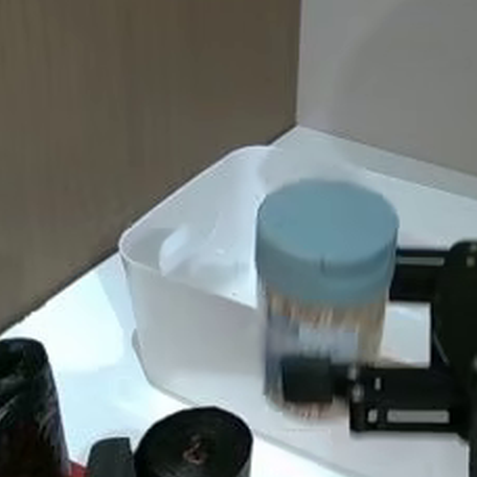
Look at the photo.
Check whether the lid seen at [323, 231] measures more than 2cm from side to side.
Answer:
Yes
